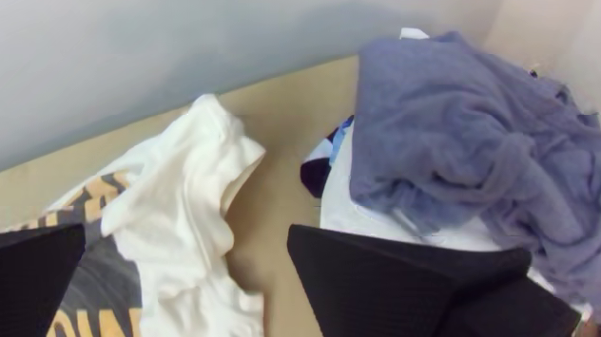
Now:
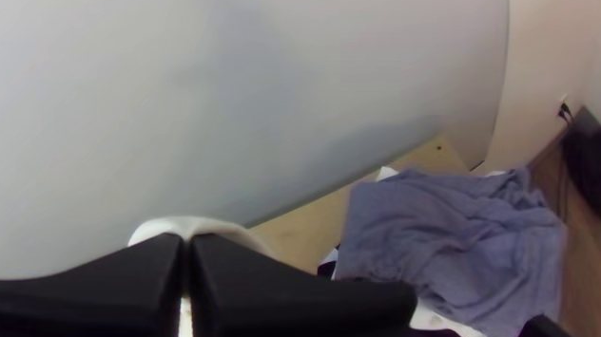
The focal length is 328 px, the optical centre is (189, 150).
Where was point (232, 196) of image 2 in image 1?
[160, 61]
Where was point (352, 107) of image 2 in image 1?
out of view
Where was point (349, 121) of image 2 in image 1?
out of view
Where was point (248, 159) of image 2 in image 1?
[192, 1]
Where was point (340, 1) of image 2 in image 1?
out of view
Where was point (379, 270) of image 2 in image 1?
[450, 168]
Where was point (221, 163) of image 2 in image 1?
[150, 2]
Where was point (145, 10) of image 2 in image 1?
out of view
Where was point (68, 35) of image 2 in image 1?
out of view
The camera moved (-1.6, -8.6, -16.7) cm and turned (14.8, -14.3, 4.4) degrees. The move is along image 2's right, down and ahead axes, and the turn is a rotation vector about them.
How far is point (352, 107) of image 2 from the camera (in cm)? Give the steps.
In image 1: out of view, so can't triangulate
Depth by eye ≈ 46.1 cm
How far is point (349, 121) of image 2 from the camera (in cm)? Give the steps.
In image 1: out of view, so can't triangulate
Depth by eye ≈ 47.7 cm
